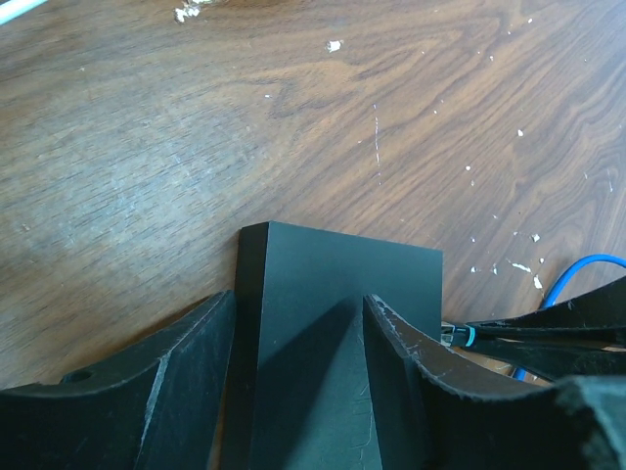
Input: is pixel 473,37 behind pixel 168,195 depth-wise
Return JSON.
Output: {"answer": true}
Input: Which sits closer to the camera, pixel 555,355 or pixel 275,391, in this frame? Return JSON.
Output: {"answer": "pixel 275,391"}
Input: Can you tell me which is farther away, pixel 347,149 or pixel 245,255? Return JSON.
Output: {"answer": "pixel 347,149"}
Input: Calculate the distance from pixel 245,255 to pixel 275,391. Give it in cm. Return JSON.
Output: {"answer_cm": 5.2}
